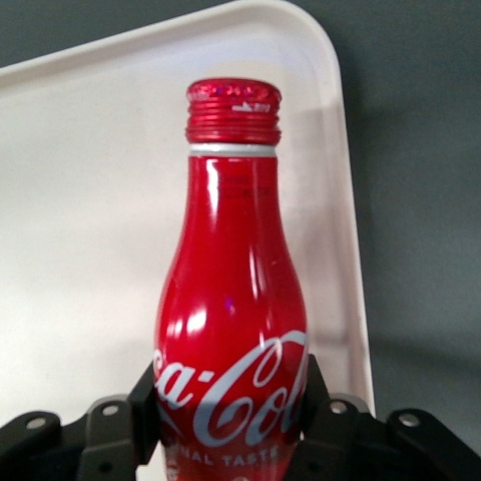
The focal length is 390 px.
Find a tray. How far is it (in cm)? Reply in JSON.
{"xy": [59, 149], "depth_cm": 21.2}
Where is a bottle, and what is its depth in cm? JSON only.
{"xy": [230, 340], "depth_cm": 10.4}
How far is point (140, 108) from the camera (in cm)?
19.7
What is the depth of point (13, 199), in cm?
22.5
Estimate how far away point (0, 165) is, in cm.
22.3
